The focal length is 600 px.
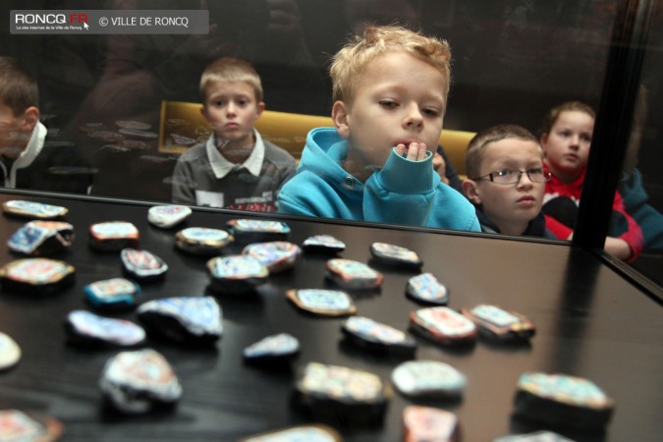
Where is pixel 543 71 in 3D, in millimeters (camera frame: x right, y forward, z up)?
(424, 1199, 299)

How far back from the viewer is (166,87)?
49.8 inches

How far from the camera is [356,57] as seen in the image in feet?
3.78

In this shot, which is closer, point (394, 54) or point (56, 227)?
point (56, 227)

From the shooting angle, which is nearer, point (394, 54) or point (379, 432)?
point (379, 432)

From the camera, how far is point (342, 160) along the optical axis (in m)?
1.19

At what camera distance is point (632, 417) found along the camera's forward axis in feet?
1.77

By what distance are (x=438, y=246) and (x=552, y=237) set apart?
36 centimetres

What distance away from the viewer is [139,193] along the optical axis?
1.33 meters

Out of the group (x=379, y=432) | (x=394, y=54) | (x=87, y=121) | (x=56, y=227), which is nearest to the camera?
(x=379, y=432)

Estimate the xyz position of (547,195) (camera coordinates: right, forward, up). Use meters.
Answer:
(0.46, 1.29, 0.05)

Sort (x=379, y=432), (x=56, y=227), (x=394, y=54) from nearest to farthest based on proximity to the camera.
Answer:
1. (x=379, y=432)
2. (x=56, y=227)
3. (x=394, y=54)

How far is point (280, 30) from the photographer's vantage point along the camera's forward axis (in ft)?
3.87

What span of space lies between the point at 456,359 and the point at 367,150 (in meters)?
0.62

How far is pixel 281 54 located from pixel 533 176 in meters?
0.59

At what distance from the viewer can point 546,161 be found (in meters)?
1.27

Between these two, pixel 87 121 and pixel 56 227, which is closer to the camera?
pixel 56 227

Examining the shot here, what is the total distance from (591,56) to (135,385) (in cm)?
107

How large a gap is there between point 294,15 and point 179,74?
0.27 metres

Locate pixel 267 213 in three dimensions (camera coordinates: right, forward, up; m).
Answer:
(-0.11, 1.04, 0.01)

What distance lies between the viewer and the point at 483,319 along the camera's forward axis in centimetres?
67

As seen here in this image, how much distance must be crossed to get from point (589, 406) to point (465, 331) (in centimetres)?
15

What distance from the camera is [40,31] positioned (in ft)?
3.99
